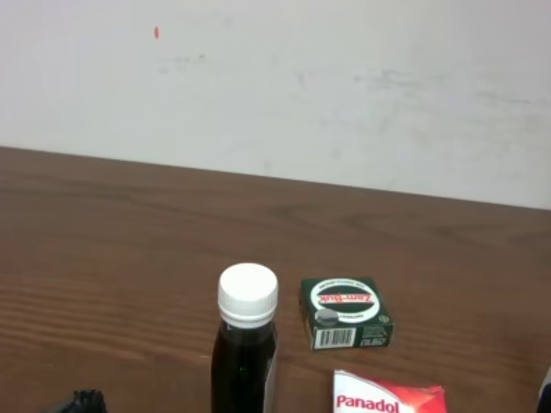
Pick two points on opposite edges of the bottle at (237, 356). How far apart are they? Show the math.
Actual size: about 3.3 cm
Edges: (213, 355), (276, 359)
Size in pixels = sqrt((276 - 213)^2 + (359 - 355)^2) = 63 px
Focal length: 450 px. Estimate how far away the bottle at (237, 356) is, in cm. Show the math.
Distance from the camera = focal length * actual size / size in pixels = 450 * 3.3 / 63 = 23.6 cm
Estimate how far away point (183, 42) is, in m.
0.530
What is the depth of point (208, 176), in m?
0.598
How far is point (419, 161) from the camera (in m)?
0.586
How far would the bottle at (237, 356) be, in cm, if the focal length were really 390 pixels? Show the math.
Distance from the camera = focal length * actual size / size in pixels = 390 * 3.3 / 63 = 20.4 cm
